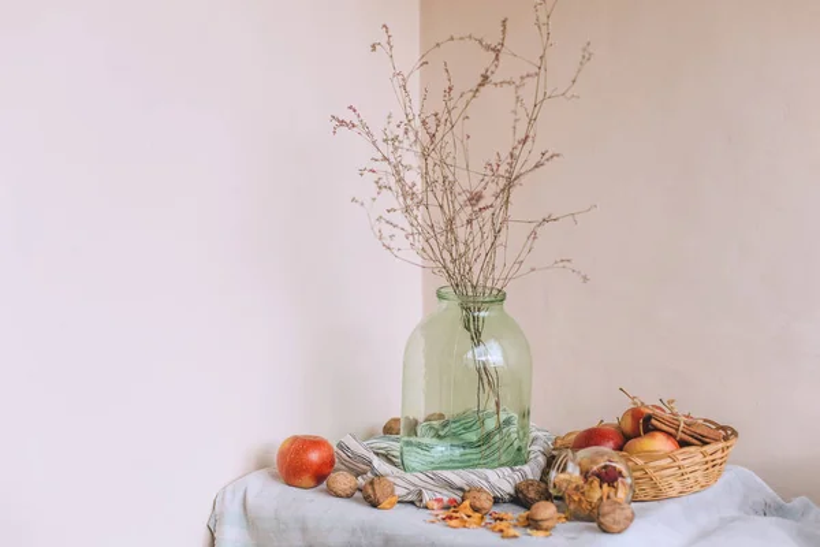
> Tell me how far into the scene the bundle of cinnamon sticks near (682,428) sits, measured from the camera. No need to be exact. Tell me briefly.
Maybe 1.7 metres.
> Range to the green glass jar near (466,387)? No need to be exact. Tell me briefly.
I'd say 1.7 metres.
> I'd like the distance from the camera to the wicker basket near (674,467). No need to be exact. Tell me briefly.
The depth is 1.7 metres.
> Is the camera more than 1 metre away from the red apple near (305,461)? True or false?
true
> What's the z-distance of the striped linen cloth near (438,482) from the camera? No need to be exact. Tell me briefly.
It's 1.7 metres away.
> Say which is nearer to the lens: the orange apple in basket near (652,443) or the surface at (532,201). Tell me briefly.
The orange apple in basket near (652,443).
